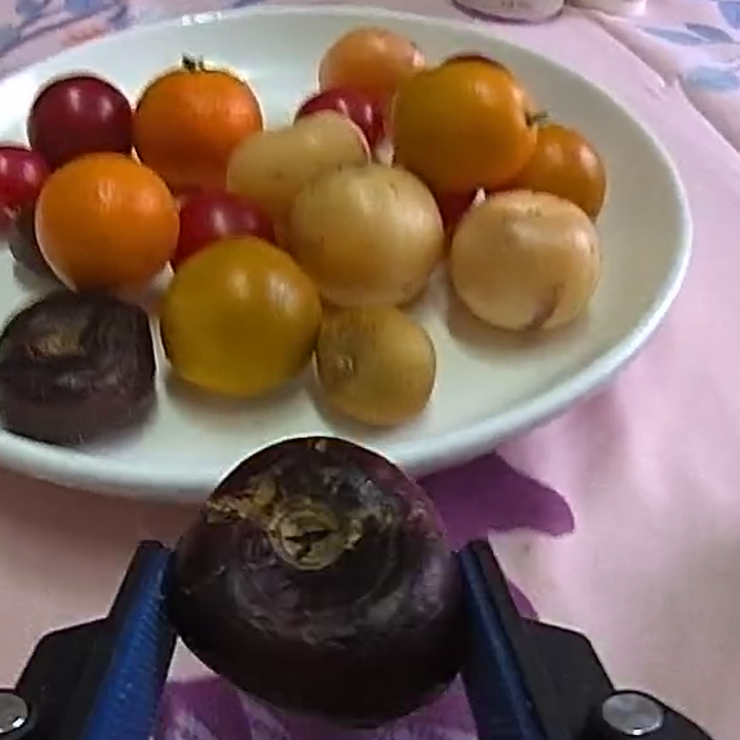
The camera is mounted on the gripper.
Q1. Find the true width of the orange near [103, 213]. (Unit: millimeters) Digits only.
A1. 37

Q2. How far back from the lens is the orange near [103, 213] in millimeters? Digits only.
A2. 190

